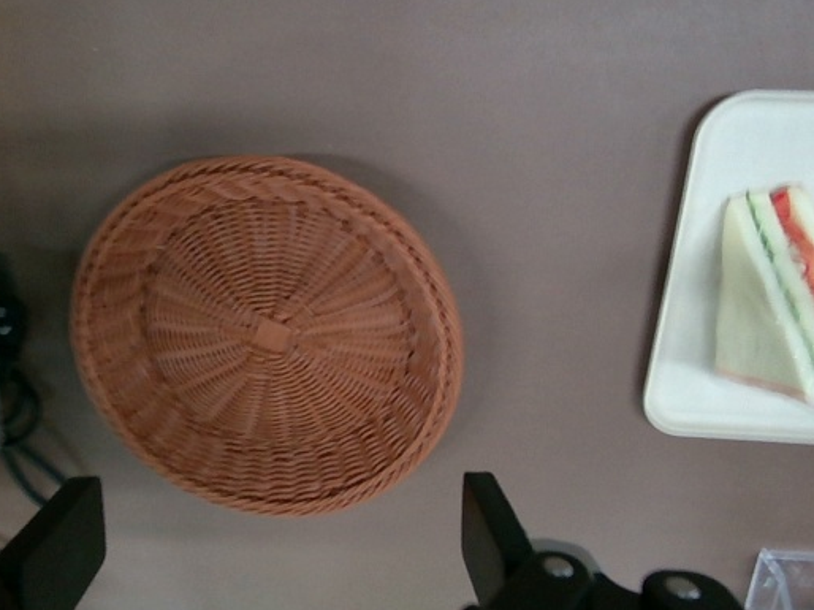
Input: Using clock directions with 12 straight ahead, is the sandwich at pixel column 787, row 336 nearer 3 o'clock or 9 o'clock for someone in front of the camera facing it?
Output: 9 o'clock
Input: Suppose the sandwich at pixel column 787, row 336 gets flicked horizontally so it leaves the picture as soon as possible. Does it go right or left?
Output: right
